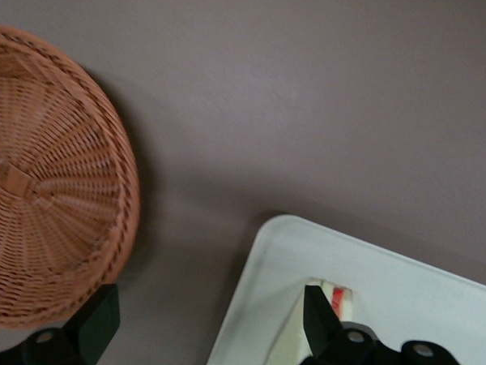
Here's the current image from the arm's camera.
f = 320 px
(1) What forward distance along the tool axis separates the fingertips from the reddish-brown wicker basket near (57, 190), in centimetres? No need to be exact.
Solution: 18 cm
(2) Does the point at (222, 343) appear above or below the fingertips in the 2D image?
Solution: Below
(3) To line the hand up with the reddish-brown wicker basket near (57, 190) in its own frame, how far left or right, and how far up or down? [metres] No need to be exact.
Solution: Left: 0.18 m, up: 0.02 m
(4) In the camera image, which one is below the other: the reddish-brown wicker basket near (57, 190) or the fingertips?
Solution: The fingertips
